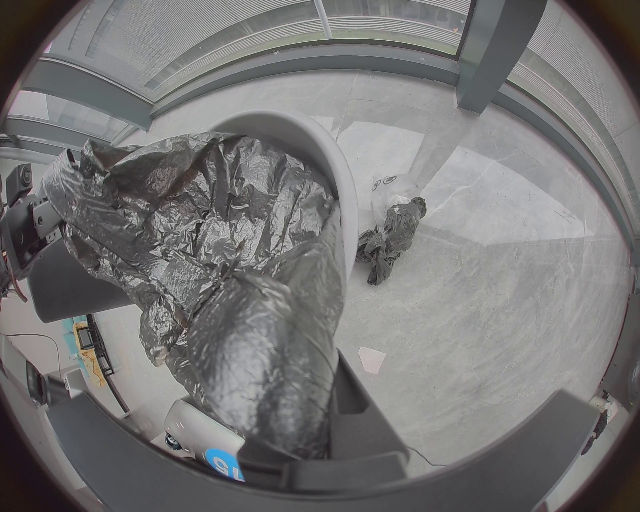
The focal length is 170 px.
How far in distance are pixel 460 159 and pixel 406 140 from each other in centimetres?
12.6

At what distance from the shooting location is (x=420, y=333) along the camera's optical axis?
30.6 centimetres

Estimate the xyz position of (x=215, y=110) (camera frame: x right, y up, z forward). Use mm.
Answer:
(-381, 527, 445)

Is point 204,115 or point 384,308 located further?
point 204,115

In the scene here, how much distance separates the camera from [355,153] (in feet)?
1.10

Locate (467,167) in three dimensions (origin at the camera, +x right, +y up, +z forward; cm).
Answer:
(31.6, 18.9, 27.4)

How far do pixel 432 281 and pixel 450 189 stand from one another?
19.2cm

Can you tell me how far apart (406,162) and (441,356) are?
1.376ft

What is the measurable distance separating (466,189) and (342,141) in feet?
0.94

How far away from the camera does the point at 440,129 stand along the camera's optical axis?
0.932 ft

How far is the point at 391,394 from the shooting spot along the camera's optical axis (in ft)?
1.04

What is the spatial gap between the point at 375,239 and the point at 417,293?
155 millimetres

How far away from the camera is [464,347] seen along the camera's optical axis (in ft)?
0.91

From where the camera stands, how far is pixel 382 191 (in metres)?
0.27

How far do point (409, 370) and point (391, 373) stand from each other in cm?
4.2

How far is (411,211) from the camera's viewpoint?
241mm

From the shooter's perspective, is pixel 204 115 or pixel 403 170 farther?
pixel 204 115

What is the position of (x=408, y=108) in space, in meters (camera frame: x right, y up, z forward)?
(0.208, 0.345, 0.298)

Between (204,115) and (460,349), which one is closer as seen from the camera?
(460,349)

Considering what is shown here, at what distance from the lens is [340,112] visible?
340 millimetres

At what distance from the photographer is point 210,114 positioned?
450mm
